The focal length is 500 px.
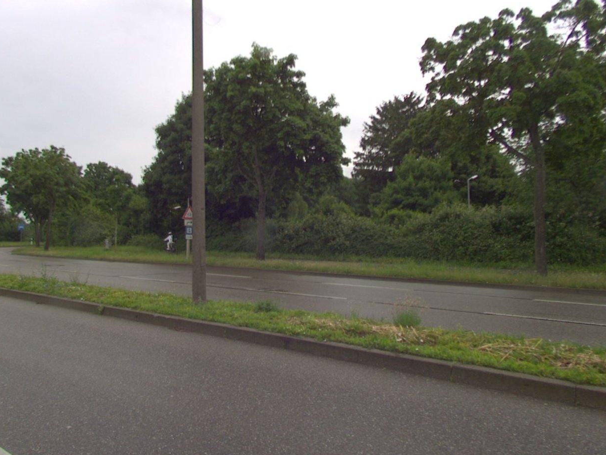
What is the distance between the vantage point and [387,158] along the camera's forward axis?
5365 cm

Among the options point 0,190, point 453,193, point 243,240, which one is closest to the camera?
point 243,240

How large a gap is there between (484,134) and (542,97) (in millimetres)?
3085

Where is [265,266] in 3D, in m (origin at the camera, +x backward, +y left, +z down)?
(-22.41, 1.74, 1.72)

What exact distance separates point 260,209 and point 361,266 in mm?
15413

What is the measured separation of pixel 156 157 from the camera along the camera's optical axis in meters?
38.8

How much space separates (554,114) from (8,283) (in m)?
17.1

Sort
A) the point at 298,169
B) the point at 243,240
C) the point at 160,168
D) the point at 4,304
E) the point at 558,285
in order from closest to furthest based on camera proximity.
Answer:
the point at 4,304, the point at 558,285, the point at 298,169, the point at 243,240, the point at 160,168

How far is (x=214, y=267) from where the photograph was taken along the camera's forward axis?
23.9 metres

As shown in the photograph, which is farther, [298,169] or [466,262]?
[298,169]

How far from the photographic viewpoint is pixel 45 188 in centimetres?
3773

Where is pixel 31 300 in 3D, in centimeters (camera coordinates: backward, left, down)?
(-983, 566, 149)

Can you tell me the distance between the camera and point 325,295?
40.5 ft

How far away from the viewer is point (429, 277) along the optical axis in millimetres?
18036

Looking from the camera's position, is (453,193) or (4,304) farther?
(453,193)

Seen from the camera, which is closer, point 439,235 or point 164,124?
point 439,235

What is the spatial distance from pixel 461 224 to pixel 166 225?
81.5 ft

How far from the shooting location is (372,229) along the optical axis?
92.6ft

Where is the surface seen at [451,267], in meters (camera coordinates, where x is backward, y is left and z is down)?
(-20.04, -5.71, 1.50)

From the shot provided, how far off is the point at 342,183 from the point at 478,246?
679cm

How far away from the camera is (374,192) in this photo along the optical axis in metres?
52.1

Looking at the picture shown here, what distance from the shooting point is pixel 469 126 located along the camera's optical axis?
17356 mm

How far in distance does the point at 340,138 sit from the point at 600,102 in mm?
10670
